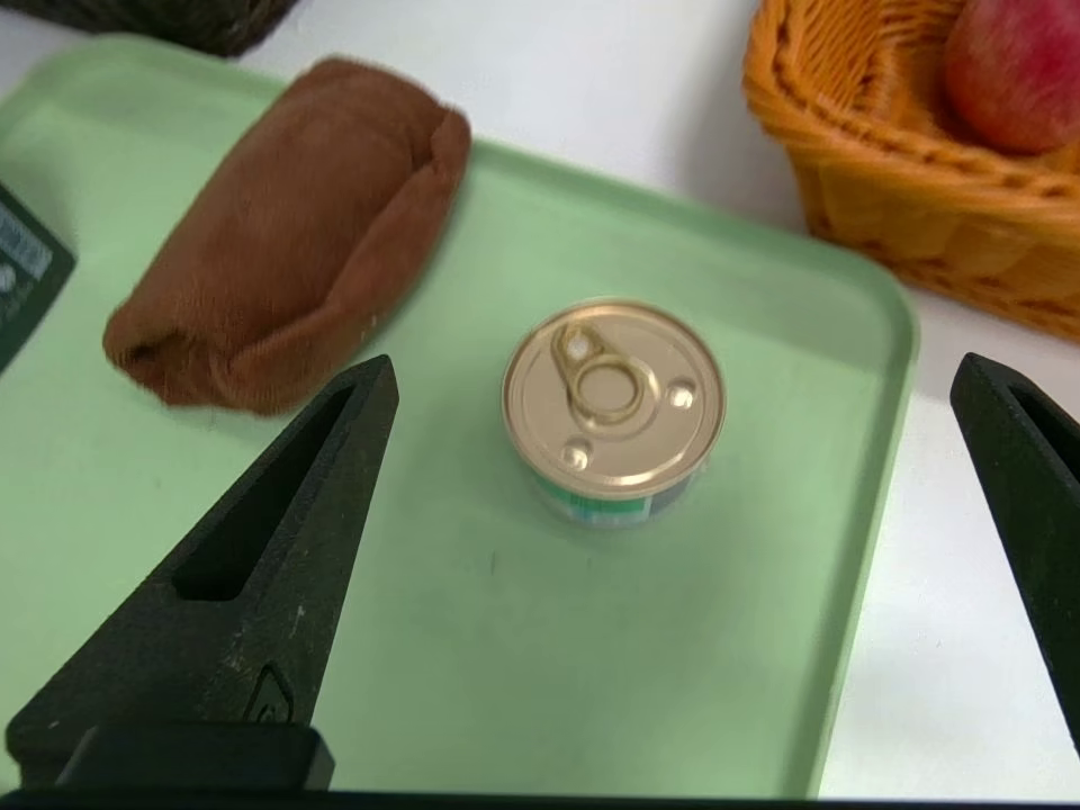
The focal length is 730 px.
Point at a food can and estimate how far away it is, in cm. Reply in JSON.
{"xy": [610, 380], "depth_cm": 22.1}
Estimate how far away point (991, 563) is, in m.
0.236
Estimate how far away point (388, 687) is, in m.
0.214
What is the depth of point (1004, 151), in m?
0.297
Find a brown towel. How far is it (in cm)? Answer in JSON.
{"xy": [290, 260], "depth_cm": 21.2}
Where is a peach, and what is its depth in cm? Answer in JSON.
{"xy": [1050, 60], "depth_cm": 25.1}
